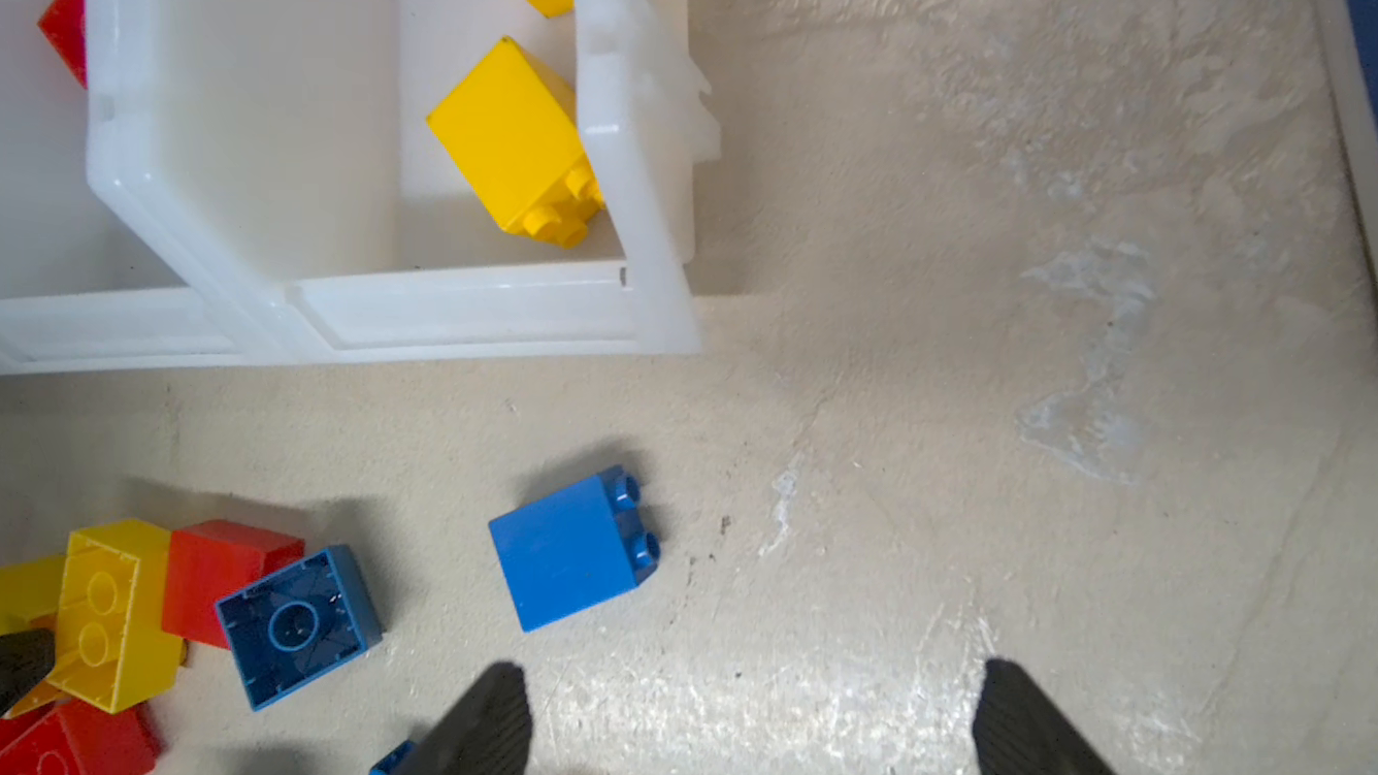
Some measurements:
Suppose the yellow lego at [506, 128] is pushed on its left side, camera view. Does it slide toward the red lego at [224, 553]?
no
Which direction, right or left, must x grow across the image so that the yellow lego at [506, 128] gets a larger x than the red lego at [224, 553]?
right
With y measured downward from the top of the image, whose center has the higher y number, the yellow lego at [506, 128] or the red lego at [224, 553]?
the red lego
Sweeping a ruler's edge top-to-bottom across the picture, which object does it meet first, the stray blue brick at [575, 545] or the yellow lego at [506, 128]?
the yellow lego
